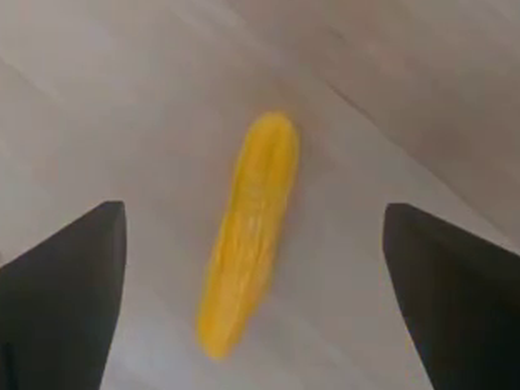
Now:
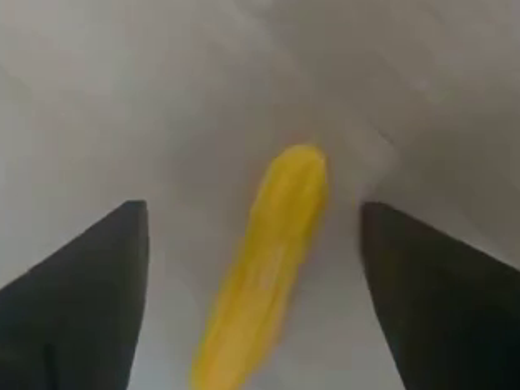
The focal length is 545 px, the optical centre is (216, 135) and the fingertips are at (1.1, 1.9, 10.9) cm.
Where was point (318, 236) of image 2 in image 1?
[296, 190]
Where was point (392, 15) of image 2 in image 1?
out of view
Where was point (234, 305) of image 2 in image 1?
[226, 256]
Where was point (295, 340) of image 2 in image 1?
[286, 285]
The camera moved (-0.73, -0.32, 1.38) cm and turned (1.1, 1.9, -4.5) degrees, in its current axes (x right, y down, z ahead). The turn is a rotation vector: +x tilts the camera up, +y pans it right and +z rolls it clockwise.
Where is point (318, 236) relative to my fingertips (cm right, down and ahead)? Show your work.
In image 1: (296, 190)
Lens distortion: small
With the camera's turn undone = (296, 190) rotated by (-1.1, -1.9, 4.5) degrees = (273, 206)
Disparity in x = 273 - 318 = -45 px
Pixels from centre = 273 - 216 = 57 px
Depth = (focal length × move right - pixels from centre × move ahead) / disparity = (545 × (-0.73) - 57 × 1.38) / (-45) = (-397.85 - 78.66) / (-45) = -476.51 / (-45) = 10.6 cm
Right of the camera = (x - centre x) × depth / focal length = (318 - 216) × 10.6 / 545 = 2.0 cm
Down from the camera = (y - centre y) × depth / focal length = (236 - 135) × 10.6 / 545 = 2.0 cm
Offset = (right, down, depth) - fingertips = (2.0, 2.0, 10.6) - (1.1, 1.9, 10.9) = (0.9, 0.1, -0.3) cm
Between the fingers? yes
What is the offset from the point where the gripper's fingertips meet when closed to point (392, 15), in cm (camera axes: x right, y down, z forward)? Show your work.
In image 1: out of view, so can't triangulate
Depth by eye ≈ 9.3 cm
Right of the camera = (x - centre x) × depth / focal length = (392 - 216) × 9.3 / 545 = 3.0 cm
Down from the camera = (y - centre y) × depth / focal length = (15 - 135) × 9.3 / 545 = -2.0 cm
Offset = (right, down, depth) - fingertips = (3.0, -2.0, 9.3) - (1.1, 1.9, 10.9) = (1.9, -3.9, -1.6) cm
Between the fingers? no
